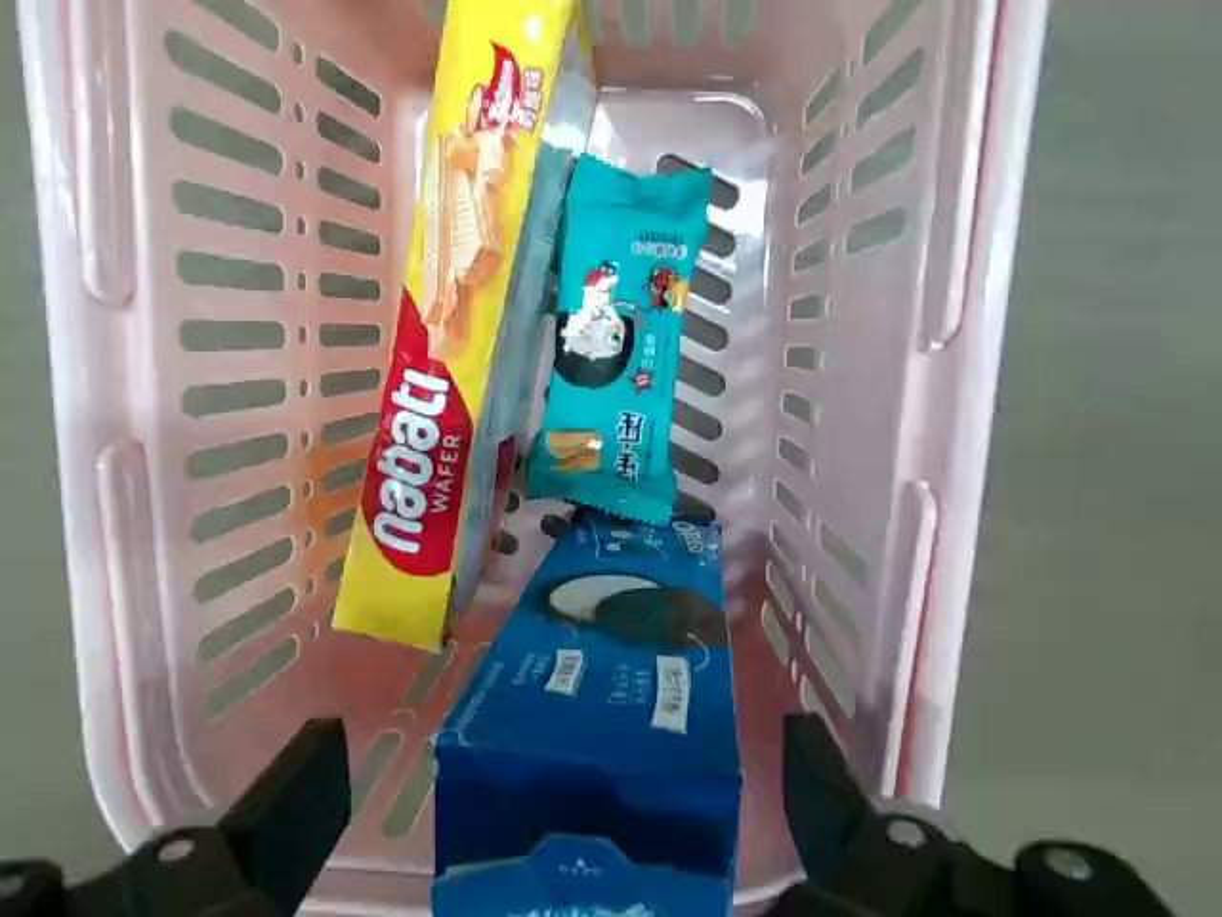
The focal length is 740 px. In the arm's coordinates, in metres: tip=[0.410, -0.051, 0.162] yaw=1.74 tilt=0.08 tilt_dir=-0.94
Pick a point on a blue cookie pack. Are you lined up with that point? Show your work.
Blue cookie pack: at (592, 736)
Spot straight below the gripper: (573, 720)
Gap right in the image ≈ 0.005 m
Gap up in the image ≈ 0.004 m
Image right, in the arm's axes = (cos(yaw), sin(yaw)) = (cos(1.74), sin(1.74)) = (-0.168, 0.986)
Image up, in the arm's axes = (-sin(yaw), cos(yaw)) = (-0.986, -0.168)
Move = gap right * image right + gap up * image up = 0.005 * (-0.168, 0.986) + 0.004 * (-0.986, -0.168) = (-0.005, 0.004) m
Target = tip + move = (0.410, -0.051) + (-0.005, 0.004) = (0.405, -0.047) m
Length of the move = sqrt((-0.005)^2 + 0.004^2) = 0.006 m
Lined up (within 0.02 m)? 0.006 < 0.02, so yes
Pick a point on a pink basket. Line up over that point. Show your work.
Pink basket: at (86, 383)
Spot straight below the gripper: (573, 720)
Gap right in the image ≈ -0.107 m
Gap up in the image ≈ 0.072 m
Image right, in the arm's axes = (cos(yaw), sin(yaw)) = (cos(1.74), sin(1.74)) = (-0.168, 0.986)
Image up, in the arm's axes = (-sin(yaw), cos(yaw)) = (-0.986, -0.168)
Move = gap right * image right + gap up * image up = -0.107 * (-0.168, 0.986) + 0.072 * (-0.986, -0.168) = (-0.053, -0.118) m
Target = tip + move = (0.410, -0.051) + (-0.053, -0.118) = (0.357, -0.169) m
Length of the move = sqrt((-0.053)^2 + (-0.118)^2) = 0.129 m
Lined up before moving (within 0.02 m)? 0.129 >= 0.02, so no
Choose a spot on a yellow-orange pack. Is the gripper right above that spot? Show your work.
Yellow-orange pack: at (449, 363)
Spot straight below the gripper: (573, 720)
Gap right in the image ≈ -0.042 m
Gap up in the image ≈ 0.074 m
Image right, in the arm's axes = (cos(yaw), sin(yaw)) = (cos(1.74), sin(1.74)) = (-0.168, 0.986)
Image up, in the arm's axes = (-sin(yaw), cos(yaw)) = (-0.986, -0.168)
Move = gap right * image right + gap up * image up = -0.042 * (-0.168, 0.986) + 0.074 * (-0.986, -0.168) = (-0.066, -0.054) m
Target = tip + move = (0.410, -0.051) + (-0.066, -0.054) = (0.344, -0.105) m
Length of the move = sqrt((-0.066)^2 + (-0.054)^2) = 0.085 m
Lined up (within 0.02 m)? 0.085 >= 0.02, so no
